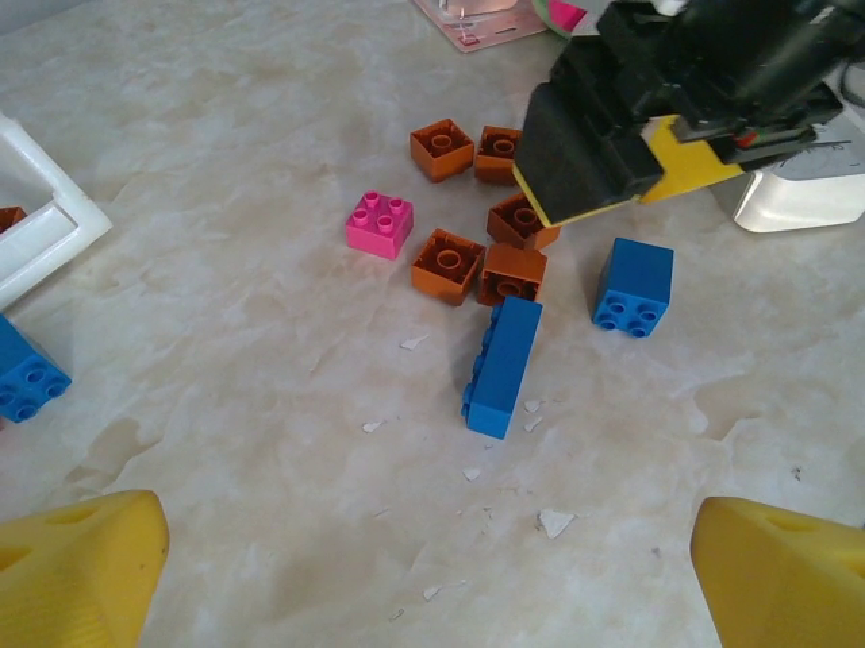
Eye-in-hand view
1. how much do we shift the wrist sideways to center the fingers on the blue lego at <491, 394>
Right by 2.9 cm.
2. What's the distance from the claw tips to the stray blue brick at <31, 381>?
Around 25.3 cm.
3. For the next grasp on the orange lego at <511, 270>, shift left or shift right?
Right.
4. lateral delta fingertips to the brown lego at <446, 266>
Right by 1.0 cm.
5. How much does the wrist need to advance for the fingertips to be even with the orange lego at <511, 270>?
Around 19.5 cm.
